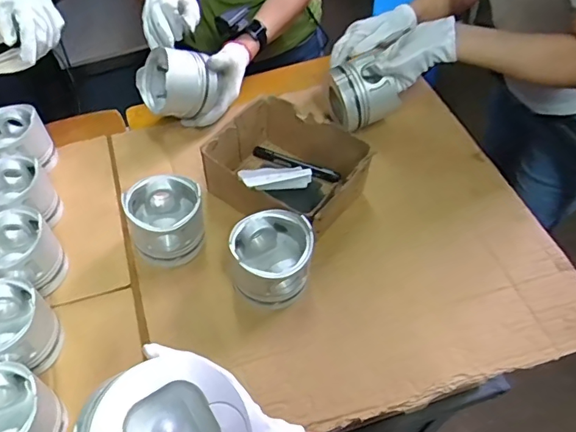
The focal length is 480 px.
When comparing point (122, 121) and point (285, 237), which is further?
point (122, 121)

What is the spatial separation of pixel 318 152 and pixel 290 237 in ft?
0.545

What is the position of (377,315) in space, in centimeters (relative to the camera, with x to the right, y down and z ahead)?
(11.7, 13.5, 64.5)

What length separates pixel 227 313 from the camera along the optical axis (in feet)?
1.999

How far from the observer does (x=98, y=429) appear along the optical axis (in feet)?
0.833

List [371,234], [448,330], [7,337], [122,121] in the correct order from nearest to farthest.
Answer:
[7,337], [448,330], [371,234], [122,121]

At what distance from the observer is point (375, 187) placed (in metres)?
0.734

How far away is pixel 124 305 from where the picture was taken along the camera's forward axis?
610mm

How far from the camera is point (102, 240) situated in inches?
26.53

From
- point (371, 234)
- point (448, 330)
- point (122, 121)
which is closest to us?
point (448, 330)

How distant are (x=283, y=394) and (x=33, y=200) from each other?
0.440 metres

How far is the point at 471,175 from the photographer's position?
750 millimetres

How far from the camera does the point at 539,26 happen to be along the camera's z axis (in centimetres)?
75.8

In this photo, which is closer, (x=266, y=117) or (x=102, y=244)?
(x=102, y=244)

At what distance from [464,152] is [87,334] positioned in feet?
2.017

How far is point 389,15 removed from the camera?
2.677ft

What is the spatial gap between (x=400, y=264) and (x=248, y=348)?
24.9cm

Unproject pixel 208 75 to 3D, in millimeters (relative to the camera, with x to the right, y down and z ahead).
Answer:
(-129, -219, 781)

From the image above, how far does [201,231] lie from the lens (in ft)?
2.186

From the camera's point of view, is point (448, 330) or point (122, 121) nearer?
point (448, 330)

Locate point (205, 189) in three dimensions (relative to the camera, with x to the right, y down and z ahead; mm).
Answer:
(-130, -39, 744)

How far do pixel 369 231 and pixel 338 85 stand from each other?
0.223 metres

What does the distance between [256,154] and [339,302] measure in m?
0.291
